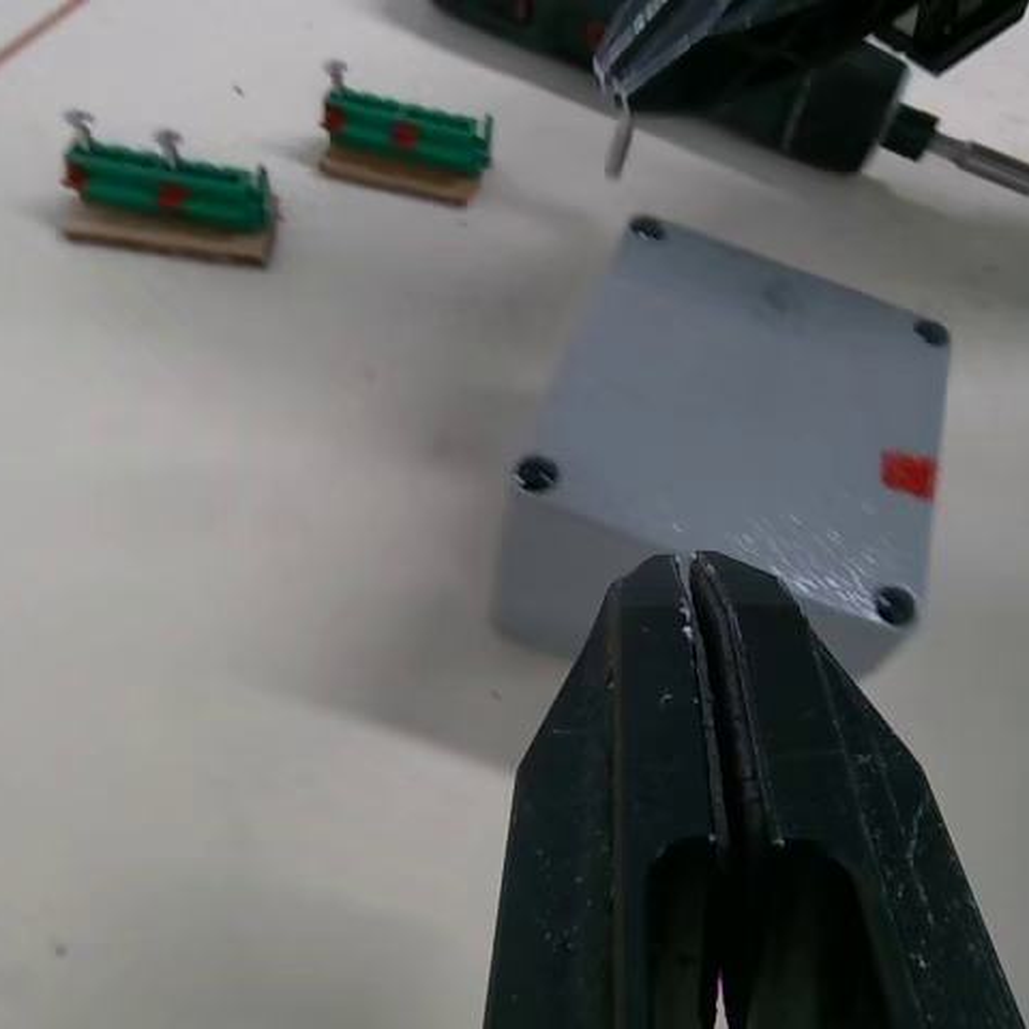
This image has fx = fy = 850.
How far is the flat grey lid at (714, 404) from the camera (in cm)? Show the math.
Physical size: about 6.8 cm
Edges: (571, 350), (932, 487)
Size in the image = sqrt((932 - 571)^2 + (487 - 350)^2) = 386 px
Depth = focal length * physical size / size in the image = 850 * 6.8 / 386 = 15.0 cm
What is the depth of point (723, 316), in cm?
15.9
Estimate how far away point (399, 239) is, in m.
0.227
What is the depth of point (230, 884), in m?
0.142
